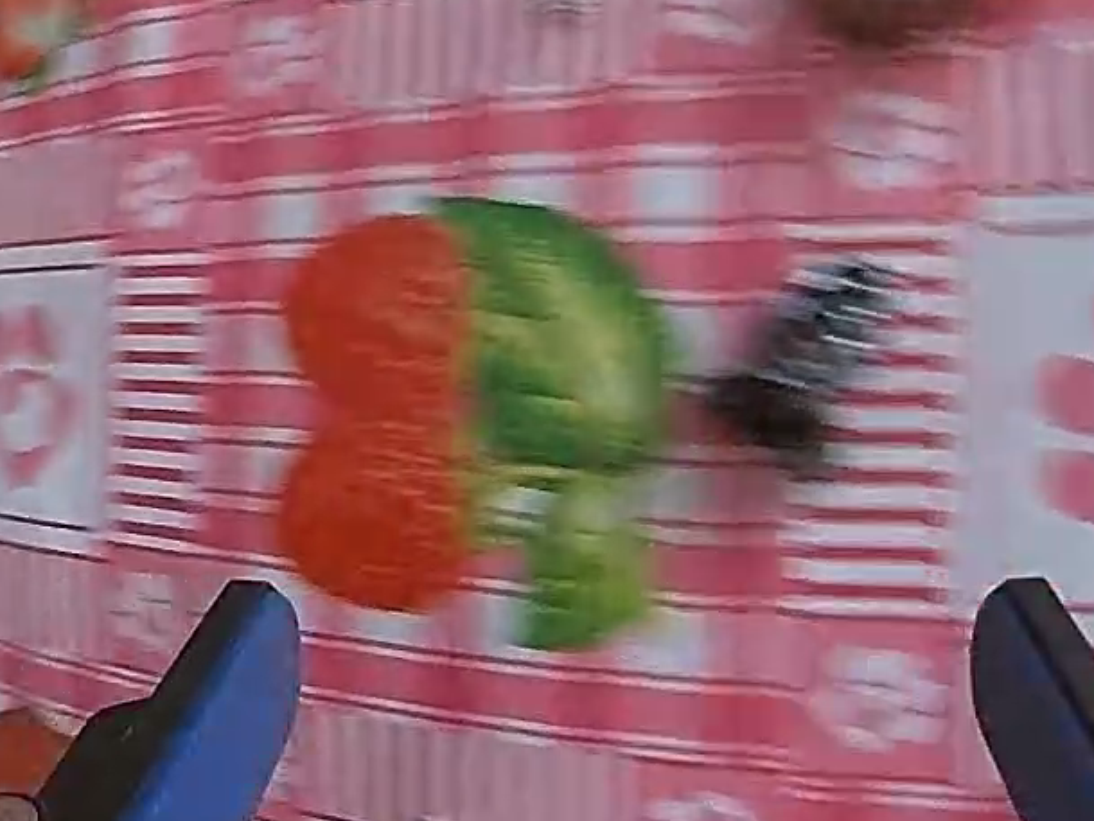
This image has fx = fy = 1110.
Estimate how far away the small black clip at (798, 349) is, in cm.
18.9
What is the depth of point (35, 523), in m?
0.24
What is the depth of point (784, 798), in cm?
17.8
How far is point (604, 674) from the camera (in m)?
0.19
